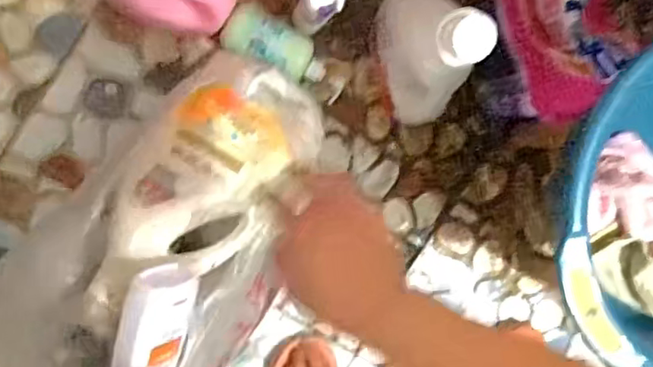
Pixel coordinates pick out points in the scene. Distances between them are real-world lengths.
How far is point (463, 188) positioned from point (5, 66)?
0.694 metres

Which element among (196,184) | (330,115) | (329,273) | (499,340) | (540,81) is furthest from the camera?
(330,115)

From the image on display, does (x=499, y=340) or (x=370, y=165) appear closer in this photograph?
(x=499, y=340)

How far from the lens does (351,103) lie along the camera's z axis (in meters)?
0.907

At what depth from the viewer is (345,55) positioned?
0.886m

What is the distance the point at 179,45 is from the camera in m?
0.866

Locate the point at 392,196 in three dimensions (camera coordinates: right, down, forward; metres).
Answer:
(0.103, 0.020, 0.935)

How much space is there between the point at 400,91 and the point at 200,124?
28.1cm

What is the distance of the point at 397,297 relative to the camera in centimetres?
38.2

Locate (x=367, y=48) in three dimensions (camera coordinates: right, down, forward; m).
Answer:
(0.061, -0.200, 0.888)

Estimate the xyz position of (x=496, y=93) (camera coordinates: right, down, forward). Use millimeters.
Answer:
(259, -137, 922)

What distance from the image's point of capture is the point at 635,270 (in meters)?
0.645

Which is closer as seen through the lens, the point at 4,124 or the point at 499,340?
the point at 499,340

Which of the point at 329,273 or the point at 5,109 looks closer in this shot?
the point at 329,273

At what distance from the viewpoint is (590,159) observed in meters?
0.529

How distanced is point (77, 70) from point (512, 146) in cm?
65.8

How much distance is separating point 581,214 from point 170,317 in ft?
1.298

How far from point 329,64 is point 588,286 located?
1.619ft

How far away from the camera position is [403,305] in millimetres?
378

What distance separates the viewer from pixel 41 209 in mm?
858

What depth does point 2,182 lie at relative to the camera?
2.789 feet

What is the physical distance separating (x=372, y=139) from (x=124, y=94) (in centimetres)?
37.1

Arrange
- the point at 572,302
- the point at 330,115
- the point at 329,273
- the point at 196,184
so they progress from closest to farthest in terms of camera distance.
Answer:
the point at 329,273 < the point at 572,302 < the point at 196,184 < the point at 330,115
